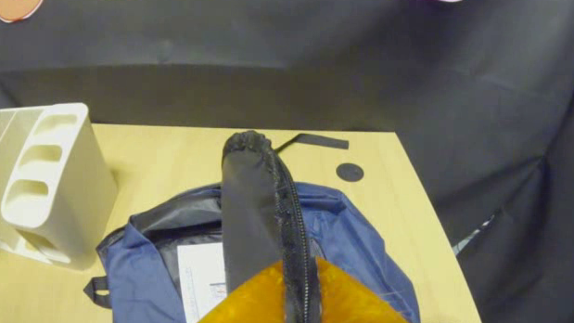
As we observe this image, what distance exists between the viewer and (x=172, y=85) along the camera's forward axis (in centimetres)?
61.4

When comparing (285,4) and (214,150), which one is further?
(214,150)

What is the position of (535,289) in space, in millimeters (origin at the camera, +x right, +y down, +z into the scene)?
(653, 392, 537)

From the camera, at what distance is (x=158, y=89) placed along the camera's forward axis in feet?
2.040

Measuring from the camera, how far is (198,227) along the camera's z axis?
1.454 feet

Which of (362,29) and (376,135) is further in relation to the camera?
(376,135)

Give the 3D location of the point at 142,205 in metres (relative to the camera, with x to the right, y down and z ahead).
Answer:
(-0.268, 0.092, 0.516)

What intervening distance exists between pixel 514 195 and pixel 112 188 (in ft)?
3.193

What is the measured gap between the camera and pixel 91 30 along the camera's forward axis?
0.527 meters

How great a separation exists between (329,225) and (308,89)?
320mm

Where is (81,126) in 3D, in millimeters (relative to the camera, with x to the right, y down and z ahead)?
(-321, -59, 394)

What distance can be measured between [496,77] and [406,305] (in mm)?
529

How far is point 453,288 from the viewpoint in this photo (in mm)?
373

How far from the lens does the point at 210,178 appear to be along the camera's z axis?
1.904 ft

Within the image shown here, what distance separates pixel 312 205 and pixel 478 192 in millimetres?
537

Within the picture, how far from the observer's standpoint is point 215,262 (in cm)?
40.8

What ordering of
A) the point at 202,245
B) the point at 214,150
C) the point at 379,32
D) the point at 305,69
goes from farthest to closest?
the point at 214,150
the point at 305,69
the point at 379,32
the point at 202,245

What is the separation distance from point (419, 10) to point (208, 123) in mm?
530

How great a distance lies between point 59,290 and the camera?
0.343 meters

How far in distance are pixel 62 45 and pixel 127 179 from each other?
16.76 inches

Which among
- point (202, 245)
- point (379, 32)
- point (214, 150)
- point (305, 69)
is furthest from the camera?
point (214, 150)

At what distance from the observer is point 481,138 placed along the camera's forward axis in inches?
23.82

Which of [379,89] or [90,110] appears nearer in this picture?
[379,89]
